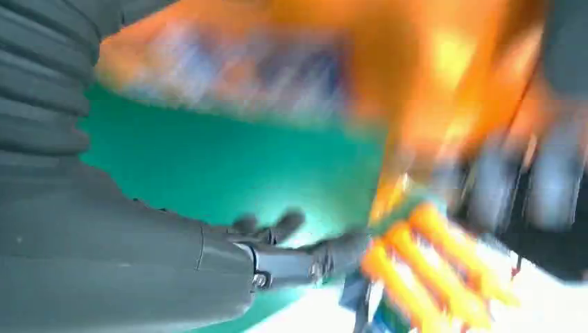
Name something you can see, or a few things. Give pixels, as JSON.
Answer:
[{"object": "bottle", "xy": [333, 62]}]

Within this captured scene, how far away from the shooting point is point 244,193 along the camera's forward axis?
0.400 m
